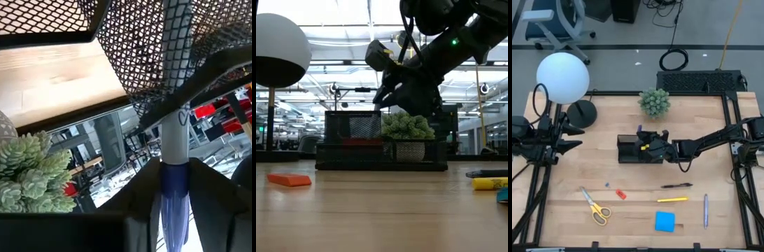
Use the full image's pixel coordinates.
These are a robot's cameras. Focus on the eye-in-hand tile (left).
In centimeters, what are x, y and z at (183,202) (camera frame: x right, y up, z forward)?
(2.5, -3.3, 9.4)

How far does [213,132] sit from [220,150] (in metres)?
0.886

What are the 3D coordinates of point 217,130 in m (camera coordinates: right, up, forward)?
(1.921, -0.082, 4.557)

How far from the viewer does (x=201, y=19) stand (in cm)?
7.4

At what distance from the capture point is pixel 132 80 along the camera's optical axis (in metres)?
0.095

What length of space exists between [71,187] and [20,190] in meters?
2.357

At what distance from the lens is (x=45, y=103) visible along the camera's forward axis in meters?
0.303

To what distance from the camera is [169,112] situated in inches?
3.31

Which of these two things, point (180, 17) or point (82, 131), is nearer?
point (180, 17)

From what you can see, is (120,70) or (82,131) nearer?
(120,70)

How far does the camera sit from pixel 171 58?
78 mm

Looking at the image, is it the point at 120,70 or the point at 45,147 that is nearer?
the point at 120,70

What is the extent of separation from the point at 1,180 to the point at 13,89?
9.4 centimetres

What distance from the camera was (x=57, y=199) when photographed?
0.796 ft

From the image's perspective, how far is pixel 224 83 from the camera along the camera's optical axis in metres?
0.127

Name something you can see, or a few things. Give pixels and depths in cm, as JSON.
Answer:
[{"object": "purple pen", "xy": [172, 174], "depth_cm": 9.1}]

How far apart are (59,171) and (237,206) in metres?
0.188

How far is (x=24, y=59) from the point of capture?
7.65 inches
